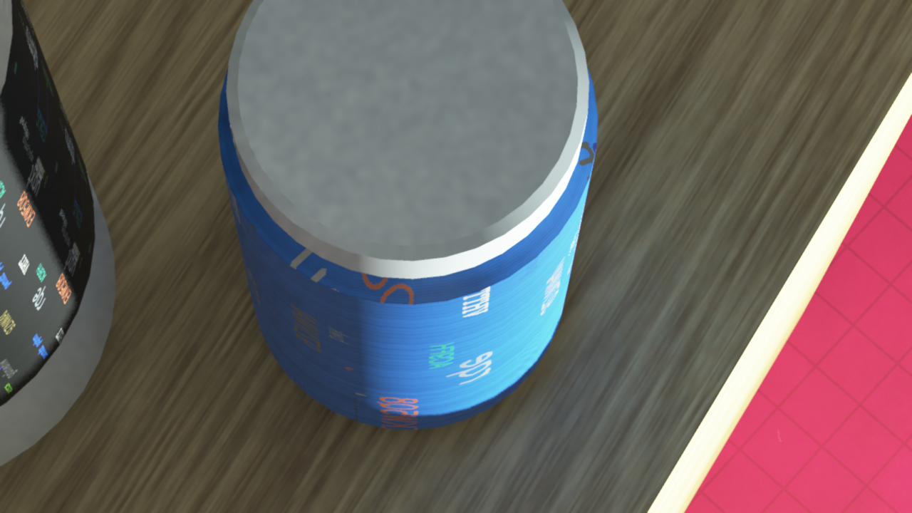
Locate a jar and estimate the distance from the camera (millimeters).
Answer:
[407,194], 451 millimeters

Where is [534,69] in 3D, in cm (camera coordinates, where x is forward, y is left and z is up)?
(45.7, -1.3, 3.2)

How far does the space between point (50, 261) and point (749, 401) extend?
26.06 inches

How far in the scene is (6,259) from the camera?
0.468 meters

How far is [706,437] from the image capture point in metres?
0.703

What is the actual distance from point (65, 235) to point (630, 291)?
13.4 centimetres

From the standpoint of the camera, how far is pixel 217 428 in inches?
22.38

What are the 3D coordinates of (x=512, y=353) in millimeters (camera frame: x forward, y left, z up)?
(529, -11, -19)

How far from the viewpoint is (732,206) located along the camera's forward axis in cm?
58.4

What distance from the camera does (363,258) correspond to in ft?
1.483

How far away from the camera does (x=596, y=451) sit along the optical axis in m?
0.568

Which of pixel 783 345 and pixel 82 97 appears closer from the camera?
pixel 82 97

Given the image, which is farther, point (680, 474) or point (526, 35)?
point (680, 474)

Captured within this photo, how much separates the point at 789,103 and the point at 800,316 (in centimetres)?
55.2

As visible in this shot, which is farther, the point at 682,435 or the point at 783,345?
the point at 783,345

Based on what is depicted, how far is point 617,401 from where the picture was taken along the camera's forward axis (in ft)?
1.875

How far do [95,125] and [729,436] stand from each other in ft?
1.910

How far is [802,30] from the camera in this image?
595 mm
